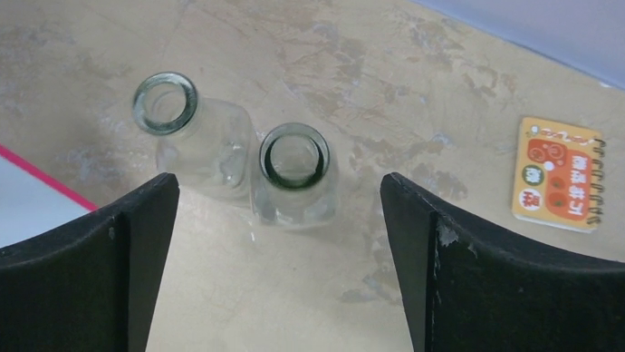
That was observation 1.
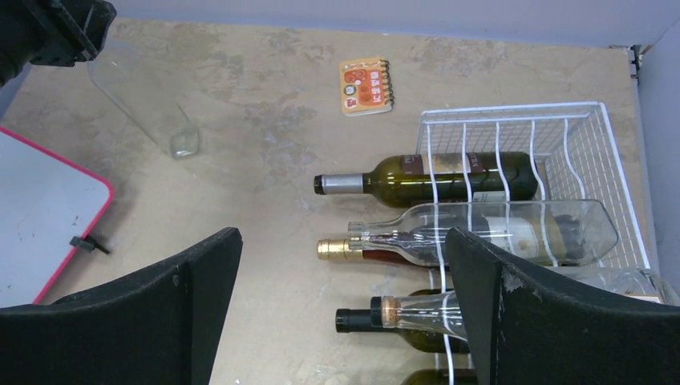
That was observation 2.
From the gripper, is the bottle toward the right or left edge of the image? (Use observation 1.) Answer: Left
